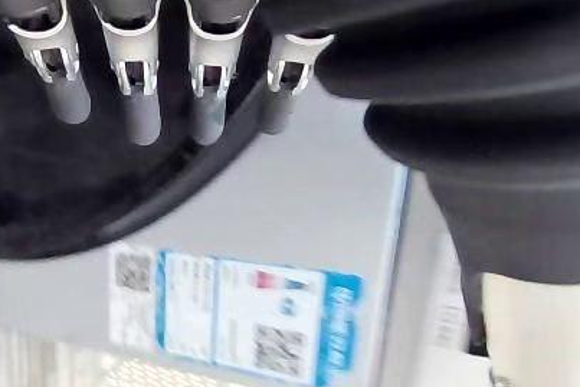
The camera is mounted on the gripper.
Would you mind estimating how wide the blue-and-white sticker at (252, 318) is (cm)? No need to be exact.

About 7 cm

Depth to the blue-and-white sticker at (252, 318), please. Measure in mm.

About 256 mm

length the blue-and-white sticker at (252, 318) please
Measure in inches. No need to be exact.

About 6 in

